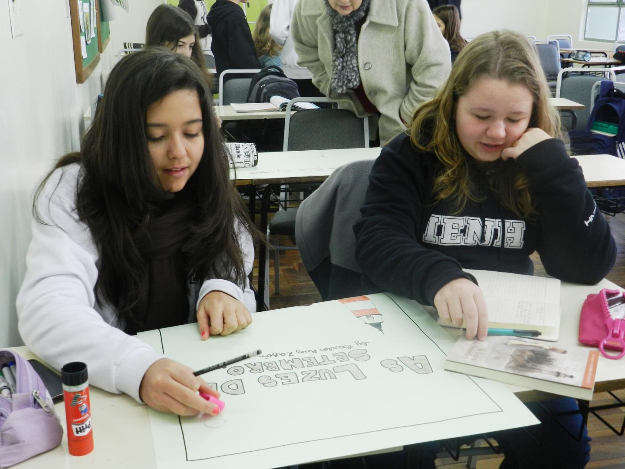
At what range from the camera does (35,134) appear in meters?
1.59

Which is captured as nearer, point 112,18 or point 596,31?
point 112,18

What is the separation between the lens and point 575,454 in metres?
1.19

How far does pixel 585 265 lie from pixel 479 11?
9918 mm

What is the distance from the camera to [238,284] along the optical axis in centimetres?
126

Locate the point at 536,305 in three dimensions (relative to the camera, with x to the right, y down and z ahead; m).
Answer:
(0.39, 0.13, 1.07)

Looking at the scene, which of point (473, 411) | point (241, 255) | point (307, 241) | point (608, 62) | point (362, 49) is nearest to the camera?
point (473, 411)

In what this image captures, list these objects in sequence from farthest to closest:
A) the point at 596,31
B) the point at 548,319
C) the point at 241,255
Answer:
the point at 596,31 > the point at 241,255 > the point at 548,319

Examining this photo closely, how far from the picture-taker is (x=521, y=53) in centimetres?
126

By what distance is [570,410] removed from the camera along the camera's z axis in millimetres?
1214

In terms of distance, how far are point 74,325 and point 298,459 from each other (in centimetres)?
41

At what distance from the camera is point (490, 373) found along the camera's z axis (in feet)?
2.93

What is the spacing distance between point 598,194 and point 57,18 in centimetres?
234

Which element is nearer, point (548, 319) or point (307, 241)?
point (548, 319)

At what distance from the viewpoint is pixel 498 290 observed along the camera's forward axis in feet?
3.70

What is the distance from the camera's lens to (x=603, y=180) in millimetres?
2111

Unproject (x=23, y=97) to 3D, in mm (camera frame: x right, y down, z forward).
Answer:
(-686, -325, 1440)

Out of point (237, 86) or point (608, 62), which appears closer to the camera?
point (237, 86)

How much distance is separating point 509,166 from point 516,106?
145mm

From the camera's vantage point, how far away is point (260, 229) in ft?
8.75

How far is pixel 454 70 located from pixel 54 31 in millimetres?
1449

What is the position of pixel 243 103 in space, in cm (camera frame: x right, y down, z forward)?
(-47, -90, 416)

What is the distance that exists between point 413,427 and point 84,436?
1.32 ft
